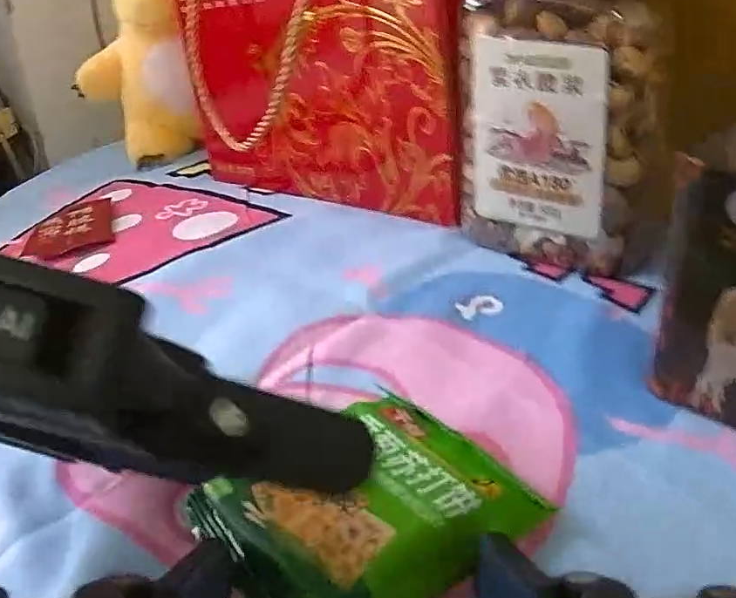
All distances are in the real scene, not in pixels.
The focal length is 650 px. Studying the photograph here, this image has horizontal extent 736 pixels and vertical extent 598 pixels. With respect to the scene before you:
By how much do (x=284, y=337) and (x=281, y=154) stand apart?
0.15 metres

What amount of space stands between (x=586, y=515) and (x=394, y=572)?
2.35 inches

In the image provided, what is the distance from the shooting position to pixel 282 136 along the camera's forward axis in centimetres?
35.7

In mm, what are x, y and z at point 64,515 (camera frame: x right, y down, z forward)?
(-94, 64, 176)

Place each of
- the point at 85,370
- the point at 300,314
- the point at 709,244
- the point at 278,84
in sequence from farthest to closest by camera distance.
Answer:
the point at 278,84 → the point at 300,314 → the point at 709,244 → the point at 85,370

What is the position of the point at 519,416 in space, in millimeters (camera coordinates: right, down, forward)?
(47, 35, 195)

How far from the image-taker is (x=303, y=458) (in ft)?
0.44

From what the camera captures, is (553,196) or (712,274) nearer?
(712,274)

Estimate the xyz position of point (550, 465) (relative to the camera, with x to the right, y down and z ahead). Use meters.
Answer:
(0.052, 0.046, 0.175)

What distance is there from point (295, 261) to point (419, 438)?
0.15 meters

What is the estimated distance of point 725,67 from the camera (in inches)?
11.31

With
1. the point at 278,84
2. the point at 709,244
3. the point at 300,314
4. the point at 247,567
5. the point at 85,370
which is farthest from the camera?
the point at 278,84

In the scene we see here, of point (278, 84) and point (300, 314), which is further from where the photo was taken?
point (278, 84)

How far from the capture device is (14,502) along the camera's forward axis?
0.18m

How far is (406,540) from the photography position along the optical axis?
5.24 inches

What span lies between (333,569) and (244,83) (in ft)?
0.97

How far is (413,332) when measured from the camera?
0.788 feet

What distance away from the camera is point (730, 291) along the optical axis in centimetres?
16.9

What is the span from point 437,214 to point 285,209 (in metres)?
0.09

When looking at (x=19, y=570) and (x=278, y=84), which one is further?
(x=278, y=84)

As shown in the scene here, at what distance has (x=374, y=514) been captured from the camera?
140 millimetres

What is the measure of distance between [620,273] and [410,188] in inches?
4.38

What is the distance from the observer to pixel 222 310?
0.27 meters
